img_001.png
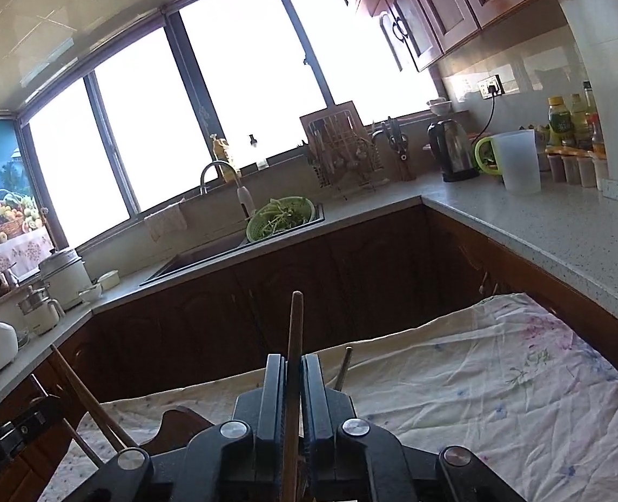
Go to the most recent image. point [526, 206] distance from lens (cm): 65
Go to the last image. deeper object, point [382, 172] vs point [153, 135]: point [153, 135]
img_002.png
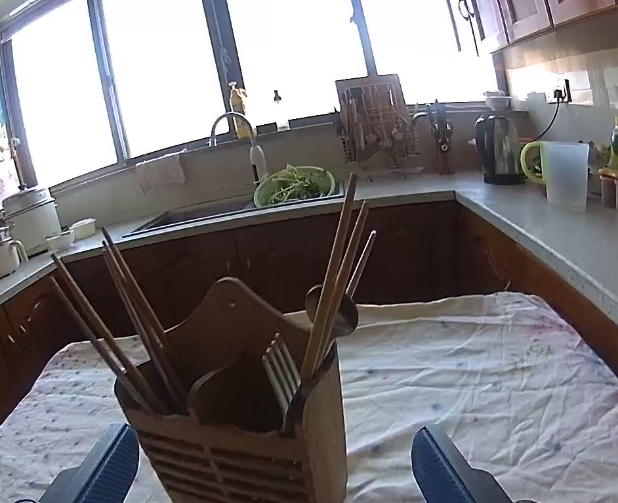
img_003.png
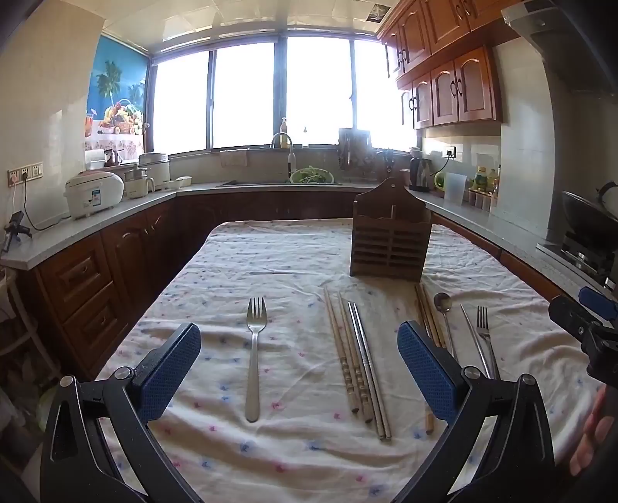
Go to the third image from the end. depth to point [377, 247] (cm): 115
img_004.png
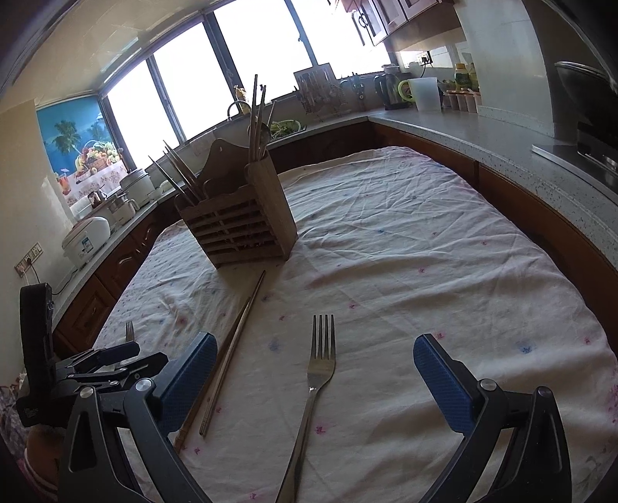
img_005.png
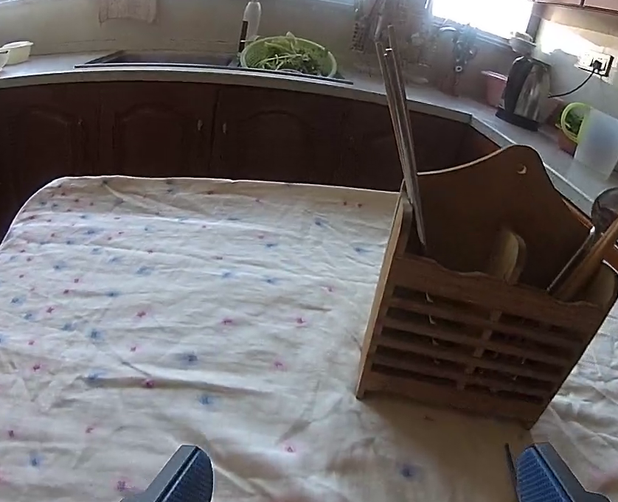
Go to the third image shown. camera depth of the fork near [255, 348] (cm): 27
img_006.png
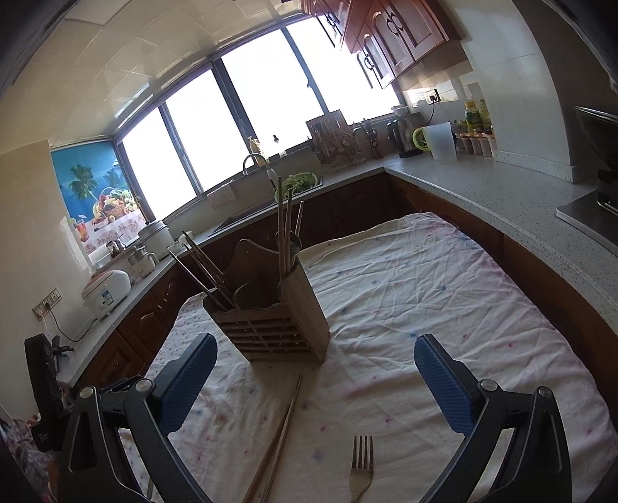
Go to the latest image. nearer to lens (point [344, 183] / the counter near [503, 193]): counter near [503, 193]
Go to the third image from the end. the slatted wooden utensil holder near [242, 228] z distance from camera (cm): 32
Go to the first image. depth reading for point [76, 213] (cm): 188
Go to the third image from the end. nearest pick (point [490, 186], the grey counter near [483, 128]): point [490, 186]
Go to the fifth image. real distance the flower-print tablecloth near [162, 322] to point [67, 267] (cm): 13
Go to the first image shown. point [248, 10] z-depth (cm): 157
